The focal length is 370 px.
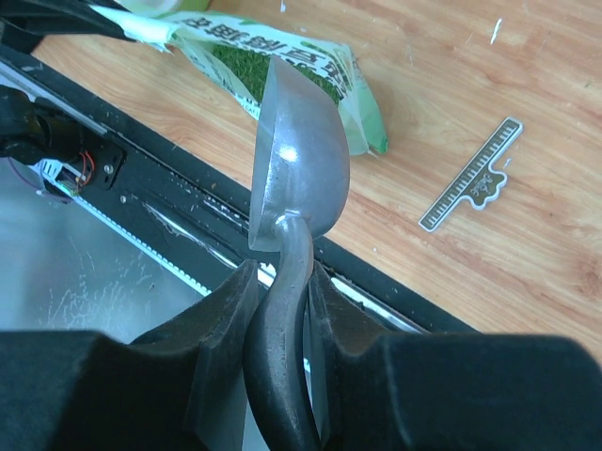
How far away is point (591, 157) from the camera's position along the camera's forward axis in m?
0.38

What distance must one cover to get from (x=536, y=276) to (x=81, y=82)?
0.69 meters

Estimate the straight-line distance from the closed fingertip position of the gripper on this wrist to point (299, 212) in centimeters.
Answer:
2.5

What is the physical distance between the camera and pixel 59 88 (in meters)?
0.59

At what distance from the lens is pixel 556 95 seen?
0.38 metres

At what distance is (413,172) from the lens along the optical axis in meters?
0.43

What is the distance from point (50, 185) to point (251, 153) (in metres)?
0.37

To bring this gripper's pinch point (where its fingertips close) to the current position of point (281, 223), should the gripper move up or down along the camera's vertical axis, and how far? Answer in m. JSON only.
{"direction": "up", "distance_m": 0.020}

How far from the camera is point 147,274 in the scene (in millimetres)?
555

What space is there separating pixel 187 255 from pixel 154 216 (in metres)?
0.08

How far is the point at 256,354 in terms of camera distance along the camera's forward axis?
0.320ft

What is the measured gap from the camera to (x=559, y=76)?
378 millimetres

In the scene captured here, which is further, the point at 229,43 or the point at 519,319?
the point at 519,319

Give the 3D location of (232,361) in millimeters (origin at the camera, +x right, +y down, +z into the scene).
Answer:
(-17, 35, 93)

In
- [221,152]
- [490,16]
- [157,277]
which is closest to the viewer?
[490,16]

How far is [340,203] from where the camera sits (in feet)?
0.53

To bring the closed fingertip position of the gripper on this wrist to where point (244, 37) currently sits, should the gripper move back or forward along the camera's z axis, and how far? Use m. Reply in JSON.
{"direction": "forward", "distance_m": 0.099}

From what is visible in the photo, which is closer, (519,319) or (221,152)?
(519,319)

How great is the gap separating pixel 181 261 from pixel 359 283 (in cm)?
25.9

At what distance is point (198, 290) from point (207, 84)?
0.959 feet

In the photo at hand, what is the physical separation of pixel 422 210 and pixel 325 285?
0.34 meters

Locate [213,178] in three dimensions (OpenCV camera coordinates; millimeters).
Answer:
(-123, -65, 527)

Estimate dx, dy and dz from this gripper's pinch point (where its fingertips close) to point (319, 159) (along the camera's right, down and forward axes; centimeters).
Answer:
(1.5, -4.6, 0.2)

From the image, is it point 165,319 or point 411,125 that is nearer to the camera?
point 411,125

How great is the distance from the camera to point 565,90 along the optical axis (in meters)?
0.38

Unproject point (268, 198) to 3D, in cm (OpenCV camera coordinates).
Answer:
(-1.2, -1.0, 14.5)

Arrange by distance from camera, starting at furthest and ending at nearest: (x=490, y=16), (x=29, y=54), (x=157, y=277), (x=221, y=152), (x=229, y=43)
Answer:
1. (x=29, y=54)
2. (x=157, y=277)
3. (x=221, y=152)
4. (x=490, y=16)
5. (x=229, y=43)
